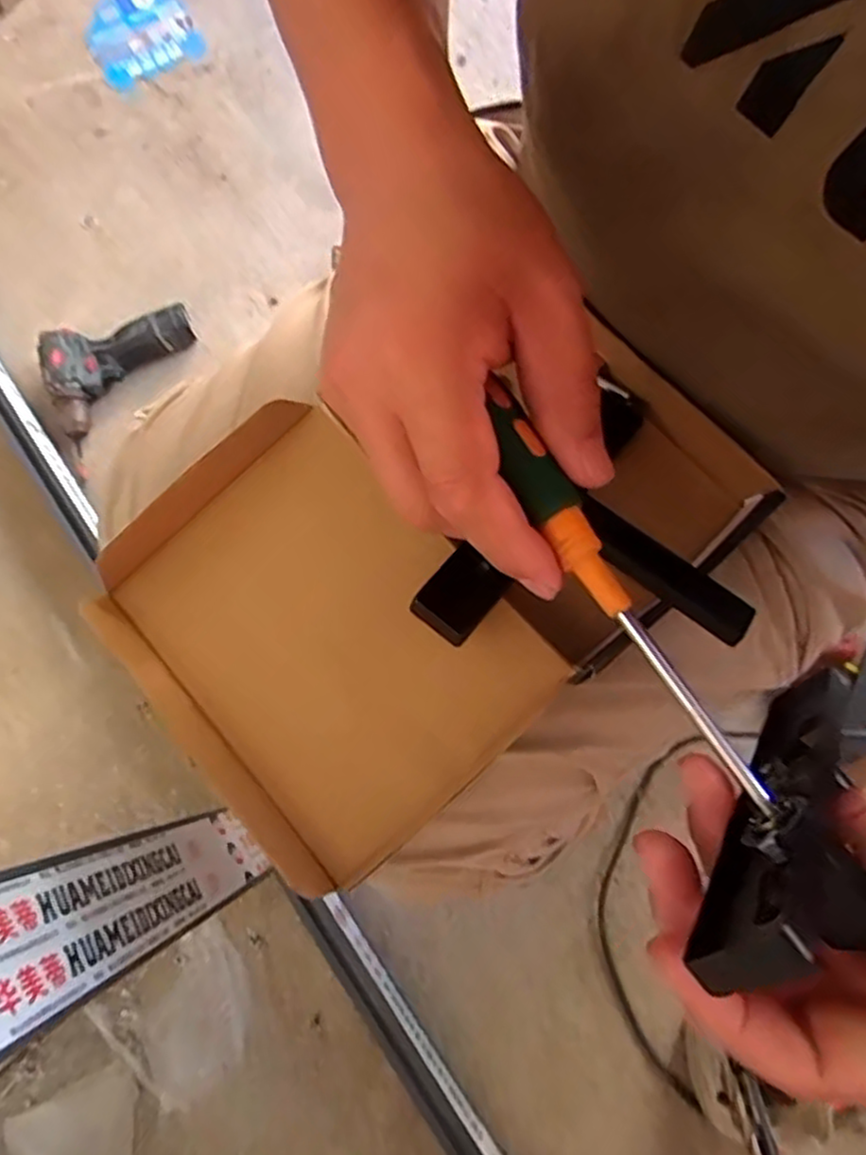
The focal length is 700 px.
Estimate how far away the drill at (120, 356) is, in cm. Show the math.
Edges: (47, 392), (193, 329)
True size ≈ 21.6 cm
Apparent size = √((193 - 47)² + (392 - 329)²) = 159 px
Depth = focal length · true size / apparent size = 700 · 21.6 / 159 = 95.1 cm
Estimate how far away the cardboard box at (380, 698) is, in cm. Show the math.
Edges: (167, 725), (655, 370)
True size ≈ 30.2 cm
Apparent size = √((655 - 167)² + (725 - 370)²) = 603 px
Depth = focal length · true size / apparent size = 700 · 30.2 / 603 = 35.1 cm
